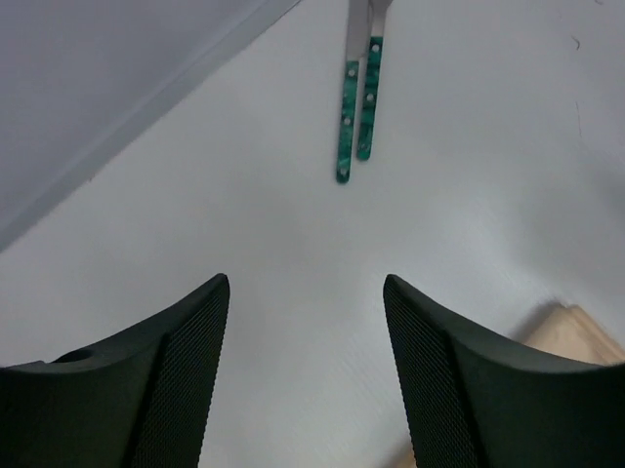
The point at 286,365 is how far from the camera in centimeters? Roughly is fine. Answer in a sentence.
From the lens, the point at 286,365 is about 35 centimetres away.
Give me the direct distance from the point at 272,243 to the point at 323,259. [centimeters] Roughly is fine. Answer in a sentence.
The point at 323,259 lies at a distance from the point at 272,243 of about 5 centimetres.
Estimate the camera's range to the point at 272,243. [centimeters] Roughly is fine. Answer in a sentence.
Measured from the camera, the point at 272,243 is 36 centimetres away.
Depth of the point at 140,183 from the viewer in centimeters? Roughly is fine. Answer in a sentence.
The depth at the point at 140,183 is 38 centimetres.
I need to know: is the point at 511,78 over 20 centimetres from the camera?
yep
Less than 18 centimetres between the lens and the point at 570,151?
nope
